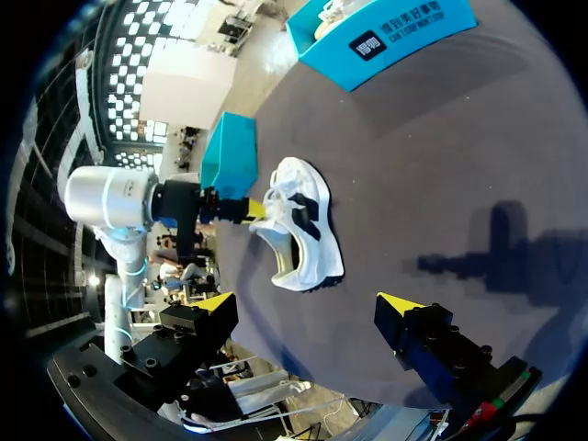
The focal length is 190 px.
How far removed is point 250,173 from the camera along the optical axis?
61.1 centimetres

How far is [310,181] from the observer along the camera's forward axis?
1.216ft

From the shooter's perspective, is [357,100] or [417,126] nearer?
[417,126]

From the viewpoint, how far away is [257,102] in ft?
8.644

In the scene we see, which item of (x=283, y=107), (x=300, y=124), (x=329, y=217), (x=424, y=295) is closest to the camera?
(x=424, y=295)

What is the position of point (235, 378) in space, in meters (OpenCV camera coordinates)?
(-1.418, 3.031, 2.765)

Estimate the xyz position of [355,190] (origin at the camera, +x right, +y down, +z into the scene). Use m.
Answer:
(0.086, -0.063, 0.336)

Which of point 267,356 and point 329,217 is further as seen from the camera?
point 267,356

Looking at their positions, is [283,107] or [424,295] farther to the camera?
[283,107]

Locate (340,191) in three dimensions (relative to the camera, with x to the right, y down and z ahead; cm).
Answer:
(6.4, -6.6, 36.2)

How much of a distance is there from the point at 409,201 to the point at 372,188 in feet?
0.230

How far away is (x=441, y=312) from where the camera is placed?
0.069 metres

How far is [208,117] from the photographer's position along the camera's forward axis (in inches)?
184.86

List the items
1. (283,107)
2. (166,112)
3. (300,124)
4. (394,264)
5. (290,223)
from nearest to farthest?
(394,264) → (290,223) → (300,124) → (283,107) → (166,112)

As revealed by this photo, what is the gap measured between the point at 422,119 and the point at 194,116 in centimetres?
640.7

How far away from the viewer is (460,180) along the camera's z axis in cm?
19.6

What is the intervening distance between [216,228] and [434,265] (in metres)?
1.071

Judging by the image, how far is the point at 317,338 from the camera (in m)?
0.393

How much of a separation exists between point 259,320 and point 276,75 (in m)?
3.130

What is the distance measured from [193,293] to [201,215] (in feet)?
16.815

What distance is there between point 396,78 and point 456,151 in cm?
18.4

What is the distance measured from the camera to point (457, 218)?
0.202 m

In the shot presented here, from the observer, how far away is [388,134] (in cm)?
28.1
